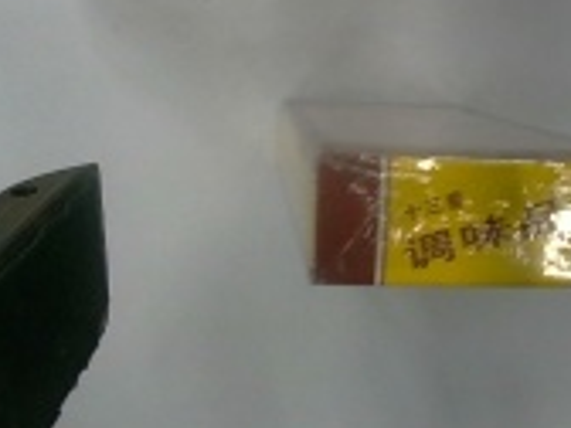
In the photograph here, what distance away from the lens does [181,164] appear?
0.243 m

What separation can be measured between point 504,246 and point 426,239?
14 mm

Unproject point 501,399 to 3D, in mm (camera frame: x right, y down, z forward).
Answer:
(78, 67, 267)

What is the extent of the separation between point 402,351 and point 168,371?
0.081m

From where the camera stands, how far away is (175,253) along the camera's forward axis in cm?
24.9

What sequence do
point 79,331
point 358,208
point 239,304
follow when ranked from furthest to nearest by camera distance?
point 239,304 → point 358,208 → point 79,331

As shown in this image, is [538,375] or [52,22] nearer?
[52,22]

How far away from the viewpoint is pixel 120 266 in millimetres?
249

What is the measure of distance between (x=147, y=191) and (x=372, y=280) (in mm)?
134

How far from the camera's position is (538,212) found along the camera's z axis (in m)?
0.125

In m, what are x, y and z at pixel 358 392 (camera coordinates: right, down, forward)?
(0.026, 0.063, 0.263)

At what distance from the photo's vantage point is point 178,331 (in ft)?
0.837

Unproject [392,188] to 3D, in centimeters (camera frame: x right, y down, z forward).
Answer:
(1.8, -0.4, 12.3)

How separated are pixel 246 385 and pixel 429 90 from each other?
0.119 meters

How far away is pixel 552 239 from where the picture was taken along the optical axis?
12.6cm

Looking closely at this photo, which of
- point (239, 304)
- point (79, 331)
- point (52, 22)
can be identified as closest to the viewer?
point (79, 331)

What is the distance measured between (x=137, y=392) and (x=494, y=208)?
171 mm

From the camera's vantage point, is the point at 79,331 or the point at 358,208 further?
the point at 358,208

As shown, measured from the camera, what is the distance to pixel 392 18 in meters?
0.237

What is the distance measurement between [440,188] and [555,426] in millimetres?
184

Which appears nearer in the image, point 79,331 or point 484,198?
point 79,331

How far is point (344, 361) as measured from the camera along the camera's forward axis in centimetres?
26.0

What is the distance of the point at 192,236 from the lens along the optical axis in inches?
9.79
